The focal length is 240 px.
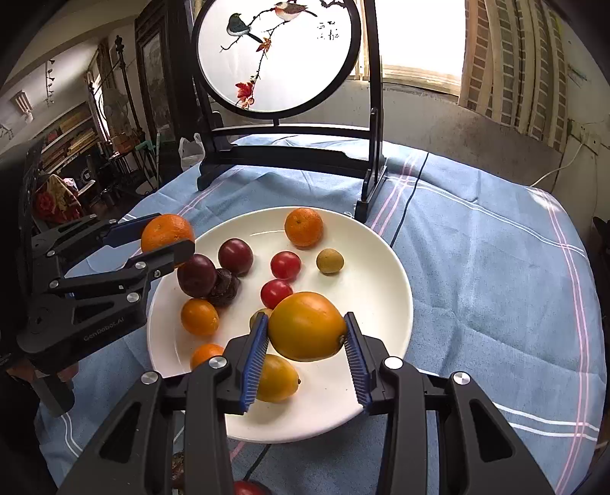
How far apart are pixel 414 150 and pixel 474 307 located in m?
0.408

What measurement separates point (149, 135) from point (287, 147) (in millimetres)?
1863

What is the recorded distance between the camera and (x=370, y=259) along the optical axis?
0.236 metres

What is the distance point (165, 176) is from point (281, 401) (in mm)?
1920

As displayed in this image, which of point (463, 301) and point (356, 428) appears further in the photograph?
point (463, 301)

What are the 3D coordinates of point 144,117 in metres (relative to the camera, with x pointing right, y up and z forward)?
(-1.347, 1.174, 1.327)

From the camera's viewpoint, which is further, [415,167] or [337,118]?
[337,118]

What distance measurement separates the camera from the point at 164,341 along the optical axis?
188 millimetres

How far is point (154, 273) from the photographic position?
123mm

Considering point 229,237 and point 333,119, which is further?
point 333,119

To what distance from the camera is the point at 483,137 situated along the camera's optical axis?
2.072 ft

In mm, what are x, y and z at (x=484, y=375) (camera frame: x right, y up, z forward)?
(165, -107, 151)

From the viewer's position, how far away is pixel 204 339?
0.205 metres

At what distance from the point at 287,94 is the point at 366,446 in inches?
17.35

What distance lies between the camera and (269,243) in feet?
0.941

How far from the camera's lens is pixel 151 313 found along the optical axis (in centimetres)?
19.7

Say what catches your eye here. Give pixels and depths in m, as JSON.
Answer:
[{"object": "small mandarin", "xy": [304, 227], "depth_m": 0.254}, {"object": "greenish-brown round fruit", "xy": [330, 261], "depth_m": 0.235}, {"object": "yellow-orange fruit", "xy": [306, 331], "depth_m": 0.101}, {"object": "similar yellow fruit", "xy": [276, 379], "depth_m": 0.146}, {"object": "blue striped cloth", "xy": [495, 267], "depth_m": 0.229}]

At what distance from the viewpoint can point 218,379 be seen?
2.65 inches
